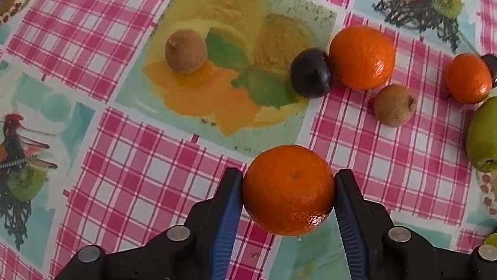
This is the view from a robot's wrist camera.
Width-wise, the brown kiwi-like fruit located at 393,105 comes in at 25 mm.
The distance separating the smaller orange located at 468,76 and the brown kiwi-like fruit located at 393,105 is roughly 61 mm.
